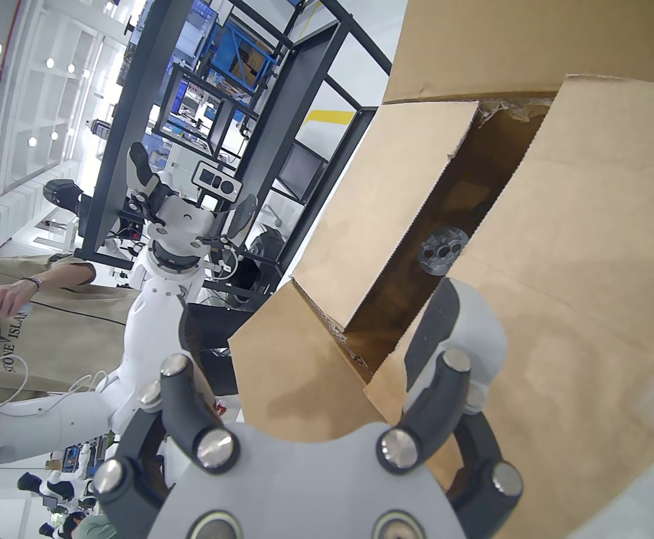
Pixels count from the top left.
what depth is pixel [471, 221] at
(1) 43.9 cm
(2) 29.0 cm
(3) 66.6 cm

(2) 29.0 cm

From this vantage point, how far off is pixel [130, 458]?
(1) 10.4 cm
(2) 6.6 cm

(2) 6.6 cm

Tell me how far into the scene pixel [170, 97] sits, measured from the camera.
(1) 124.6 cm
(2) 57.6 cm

(1) 124.6 cm

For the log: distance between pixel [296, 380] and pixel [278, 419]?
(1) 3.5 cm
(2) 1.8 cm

(1) 3.5 cm

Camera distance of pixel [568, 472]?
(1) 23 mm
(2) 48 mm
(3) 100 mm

(3) 100 mm

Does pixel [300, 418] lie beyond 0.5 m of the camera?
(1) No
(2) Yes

(1) No

